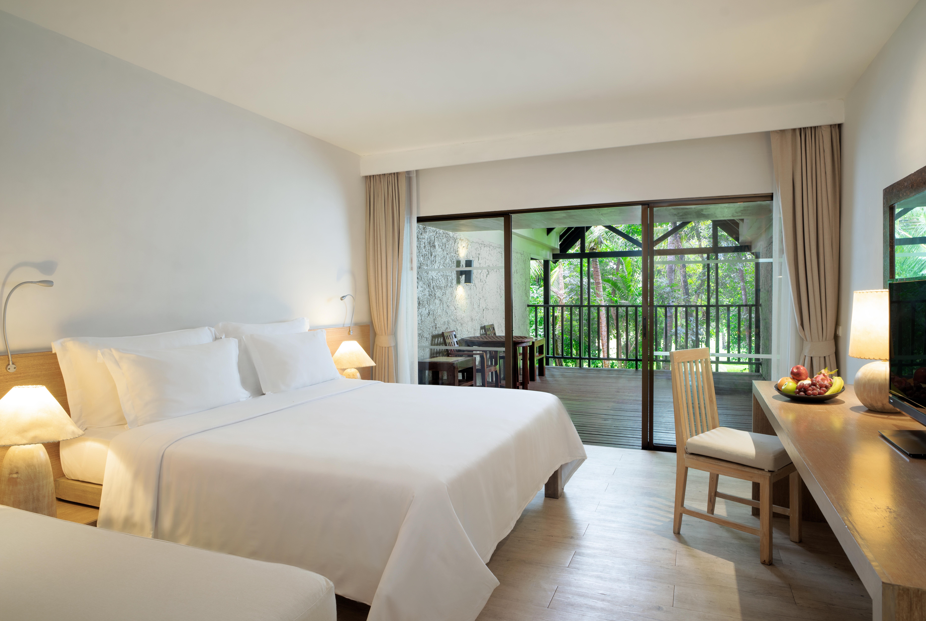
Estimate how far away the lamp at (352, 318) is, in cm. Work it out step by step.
Edge pixels: (343, 296), (352, 334)
Real size ~ 34.4 cm
Apparent size = sqrt((352 - 343)**2 + (334 - 296)**2) = 39 px
Focal length ~ 540 px
Distance from the camera = focal length * real size / apparent size = 540 * 34.4 / 39 = 476.3 cm
